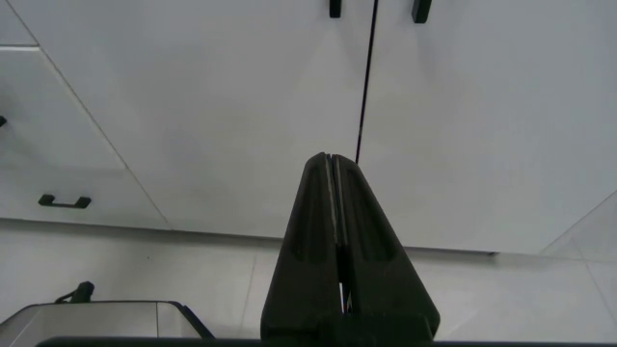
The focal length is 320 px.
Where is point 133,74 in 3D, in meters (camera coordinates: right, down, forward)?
(-0.227, -0.124, 0.408)

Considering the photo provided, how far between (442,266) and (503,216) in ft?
0.736

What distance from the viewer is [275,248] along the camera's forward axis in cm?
81.6

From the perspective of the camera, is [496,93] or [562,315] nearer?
[496,93]

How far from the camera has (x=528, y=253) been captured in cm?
74.8

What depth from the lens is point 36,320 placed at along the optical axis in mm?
478

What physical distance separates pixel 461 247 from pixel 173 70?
0.702 m

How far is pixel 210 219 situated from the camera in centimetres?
69.1

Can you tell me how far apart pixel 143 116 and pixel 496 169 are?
0.563 m

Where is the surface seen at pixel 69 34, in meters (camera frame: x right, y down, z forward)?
(-0.277, -0.158, 0.365)

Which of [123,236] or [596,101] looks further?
[123,236]

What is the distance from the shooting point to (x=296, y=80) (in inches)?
15.87

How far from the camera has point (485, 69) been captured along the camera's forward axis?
38.2 centimetres

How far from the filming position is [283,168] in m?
0.543

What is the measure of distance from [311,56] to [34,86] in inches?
15.28

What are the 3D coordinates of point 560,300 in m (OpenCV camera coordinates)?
(0.600, 0.311, 0.742)

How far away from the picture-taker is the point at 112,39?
0.367 metres

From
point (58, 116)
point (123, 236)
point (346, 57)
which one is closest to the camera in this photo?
point (346, 57)

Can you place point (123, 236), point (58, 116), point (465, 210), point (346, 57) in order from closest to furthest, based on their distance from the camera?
1. point (346, 57)
2. point (58, 116)
3. point (465, 210)
4. point (123, 236)

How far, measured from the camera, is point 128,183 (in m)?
0.604

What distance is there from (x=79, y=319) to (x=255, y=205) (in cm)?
33.6

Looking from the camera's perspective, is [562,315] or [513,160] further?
[562,315]

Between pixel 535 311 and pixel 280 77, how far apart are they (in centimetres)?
79.4
